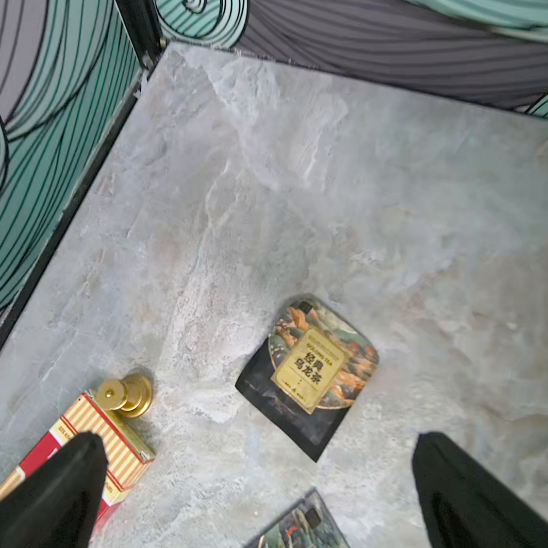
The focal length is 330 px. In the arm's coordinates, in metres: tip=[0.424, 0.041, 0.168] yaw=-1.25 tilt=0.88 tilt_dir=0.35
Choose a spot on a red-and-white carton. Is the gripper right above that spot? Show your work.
Red-and-white carton: at (117, 423)
Going straight down, the gripper lands at: (269, 430)
Error right in the image ≈ -0.106 m
Error up in the image ≈ 0.006 m
Image right, in the arm's axes = (cos(yaw), sin(yaw)) = (cos(-1.25), sin(-1.25)) = (0.315, -0.949)
Image up, in the arm's axes = (-sin(yaw), cos(yaw)) = (0.949, 0.315)
Move = error right × image right + error up × image up = -0.106 × (0.315, -0.949) + 0.006 × (0.949, 0.315) = (-0.028, 0.102) m
New position = tip + move = (0.424, 0.041) + (-0.028, 0.102) = (0.396, 0.143) m
Length of the move = √((-0.028)² + 0.102²) = 0.106 m
Lined up (within 0.02 m)? 0.106 ≥ 0.02, so no
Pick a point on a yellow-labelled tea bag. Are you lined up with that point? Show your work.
Yellow-labelled tea bag: at (313, 365)
Going straight down, the gripper lands at: (269, 430)
Error right in the image ≈ 0.035 m
Error up in the image ≈ 0.042 m
Image right, in the arm's axes = (cos(yaw), sin(yaw)) = (cos(-1.25), sin(-1.25)) = (0.315, -0.949)
Image up, in the arm's axes = (-sin(yaw), cos(yaw)) = (0.949, 0.315)
Move = error right × image right + error up × image up = 0.035 × (0.315, -0.949) + 0.042 × (0.949, 0.315) = (0.051, -0.020) m
New position = tip + move = (0.424, 0.041) + (0.051, -0.020) = (0.475, 0.021) m
Length of the move = √(0.051² + (-0.020)²) = 0.055 m
Lined up (within 0.02 m)? 0.055 ≥ 0.02, so no
